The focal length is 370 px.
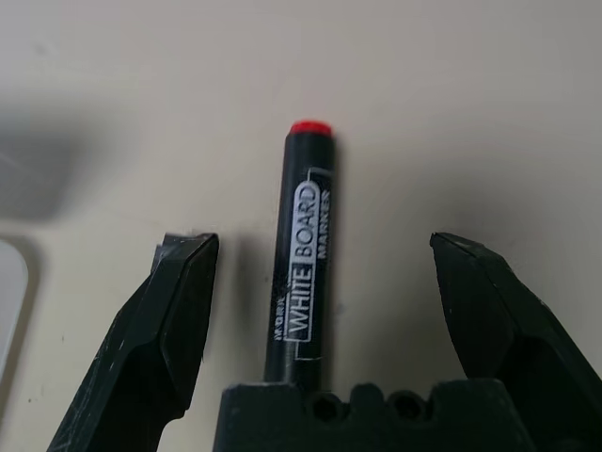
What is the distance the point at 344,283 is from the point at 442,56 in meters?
0.09

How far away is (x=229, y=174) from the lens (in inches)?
5.54

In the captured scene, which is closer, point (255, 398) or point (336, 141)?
point (255, 398)

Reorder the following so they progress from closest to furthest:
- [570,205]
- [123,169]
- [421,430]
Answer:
1. [421,430]
2. [570,205]
3. [123,169]

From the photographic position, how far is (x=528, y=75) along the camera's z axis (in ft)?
0.43

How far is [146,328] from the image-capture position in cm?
7.6

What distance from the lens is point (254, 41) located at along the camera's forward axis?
150 mm

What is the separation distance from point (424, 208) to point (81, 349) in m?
0.13

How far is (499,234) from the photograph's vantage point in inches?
4.75

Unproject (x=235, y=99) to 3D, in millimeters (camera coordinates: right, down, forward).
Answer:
(-24, -50, 146)

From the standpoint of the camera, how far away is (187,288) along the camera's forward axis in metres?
0.09

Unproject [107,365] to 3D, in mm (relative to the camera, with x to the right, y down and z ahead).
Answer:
(-35, 26, 69)

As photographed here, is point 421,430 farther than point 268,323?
No

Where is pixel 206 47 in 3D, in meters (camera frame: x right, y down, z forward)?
(-0.037, -0.074, 0.152)

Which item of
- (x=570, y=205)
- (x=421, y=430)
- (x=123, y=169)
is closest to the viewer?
(x=421, y=430)

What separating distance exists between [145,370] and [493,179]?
119 mm

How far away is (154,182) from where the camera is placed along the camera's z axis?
143mm

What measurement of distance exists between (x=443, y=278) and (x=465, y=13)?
4.06 inches

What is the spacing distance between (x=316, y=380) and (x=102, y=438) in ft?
0.22

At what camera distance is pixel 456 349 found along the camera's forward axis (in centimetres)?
10.3

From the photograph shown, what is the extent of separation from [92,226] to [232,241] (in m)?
0.06

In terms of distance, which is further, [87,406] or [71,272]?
[71,272]

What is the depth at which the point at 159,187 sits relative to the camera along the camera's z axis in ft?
0.47
